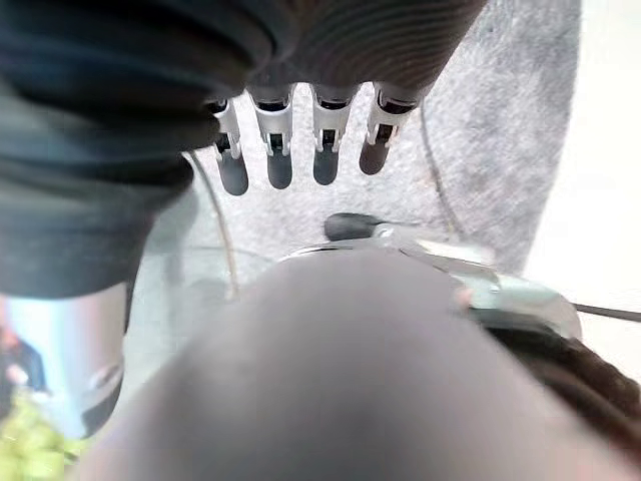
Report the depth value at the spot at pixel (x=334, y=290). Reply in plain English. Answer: The range from the camera to the spot at pixel (x=334, y=290) is 0.143 meters.
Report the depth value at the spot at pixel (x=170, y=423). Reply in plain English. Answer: The range from the camera to the spot at pixel (x=170, y=423) is 0.096 meters.
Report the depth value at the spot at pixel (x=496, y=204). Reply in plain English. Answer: The range from the camera to the spot at pixel (x=496, y=204) is 0.606 meters.
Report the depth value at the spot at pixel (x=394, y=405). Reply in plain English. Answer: The range from the camera to the spot at pixel (x=394, y=405) is 0.091 meters.
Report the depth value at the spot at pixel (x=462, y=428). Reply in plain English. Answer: The range from the camera to the spot at pixel (x=462, y=428) is 0.083 meters.
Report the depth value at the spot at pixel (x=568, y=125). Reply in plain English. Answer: The range from the camera to the spot at pixel (x=568, y=125) is 0.576 meters.
